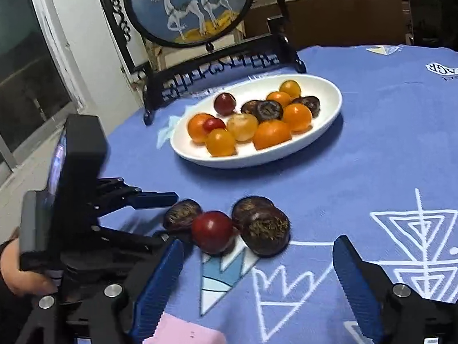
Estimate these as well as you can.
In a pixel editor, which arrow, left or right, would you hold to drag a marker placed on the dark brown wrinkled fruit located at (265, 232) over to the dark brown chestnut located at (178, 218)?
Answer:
Left.
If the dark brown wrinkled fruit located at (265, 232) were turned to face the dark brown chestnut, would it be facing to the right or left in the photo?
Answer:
Left.
